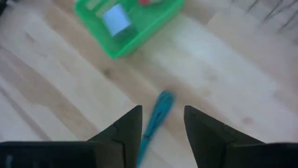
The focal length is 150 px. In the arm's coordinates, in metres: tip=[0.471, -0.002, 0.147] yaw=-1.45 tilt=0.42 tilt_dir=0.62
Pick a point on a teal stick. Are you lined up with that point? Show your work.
Teal stick: pixel (153, 120)
Going straight down, the gripper lands at: (174, 96)
Offset right in the image: about -0.035 m
Offset up in the image: about -0.040 m
Image right, in the arm's axes = (cos(yaw), sin(yaw)) = (cos(-1.45), sin(-1.45)) = (0.121, -0.993)
Image up, in the arm's axes = (-sin(yaw), cos(yaw)) = (0.993, 0.121)
Move = offset right * image right + offset up * image up = -0.035 * (0.121, -0.993) + (-0.040) * (0.993, 0.121) = (-0.044, 0.030) m
New position = tip + move = (0.471, -0.002) + (-0.044, 0.030) = (0.427, 0.028) m
Length of the move = sqrt((-0.044)^2 + 0.030^2) = 0.053 m
Lined up (within 0.02 m)? 0.053 >= 0.02, so no
